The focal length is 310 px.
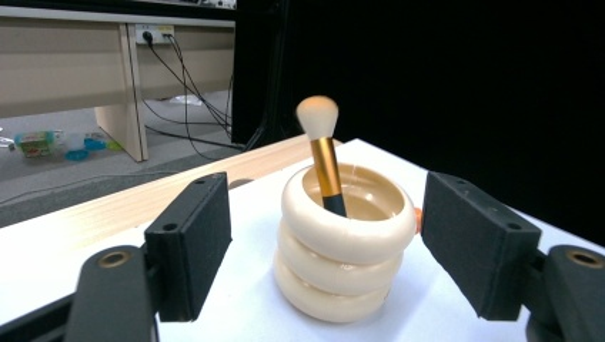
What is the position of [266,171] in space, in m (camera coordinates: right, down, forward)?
(-0.055, 0.001, 0.472)

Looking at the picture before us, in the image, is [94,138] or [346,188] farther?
[94,138]

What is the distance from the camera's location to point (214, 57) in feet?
5.607

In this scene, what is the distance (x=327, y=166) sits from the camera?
0.248 m

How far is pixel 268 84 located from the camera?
141.2 centimetres

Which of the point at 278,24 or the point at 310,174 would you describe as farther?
the point at 278,24

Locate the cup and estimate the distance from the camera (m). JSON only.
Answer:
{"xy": [346, 240], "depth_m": 0.199}

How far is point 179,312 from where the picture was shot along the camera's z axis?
0.233 feet

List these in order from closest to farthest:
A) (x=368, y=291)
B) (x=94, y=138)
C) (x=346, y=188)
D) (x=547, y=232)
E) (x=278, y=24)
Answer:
(x=368, y=291), (x=346, y=188), (x=547, y=232), (x=278, y=24), (x=94, y=138)

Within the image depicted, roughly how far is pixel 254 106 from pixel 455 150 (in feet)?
3.239

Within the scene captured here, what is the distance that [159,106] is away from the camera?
7.756 feet

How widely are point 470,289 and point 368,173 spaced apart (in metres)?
0.193

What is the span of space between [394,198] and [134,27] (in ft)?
4.944

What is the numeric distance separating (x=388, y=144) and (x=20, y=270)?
949mm

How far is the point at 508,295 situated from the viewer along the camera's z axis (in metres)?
0.071

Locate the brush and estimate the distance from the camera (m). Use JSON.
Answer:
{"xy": [327, 166], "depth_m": 0.248}

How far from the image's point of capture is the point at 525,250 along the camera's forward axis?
0.221ft

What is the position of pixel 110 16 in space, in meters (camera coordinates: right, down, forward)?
(-0.781, -0.631, 1.249)

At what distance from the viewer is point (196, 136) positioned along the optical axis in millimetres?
2016

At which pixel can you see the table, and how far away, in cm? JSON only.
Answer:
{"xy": [43, 257], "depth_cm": 28.3}
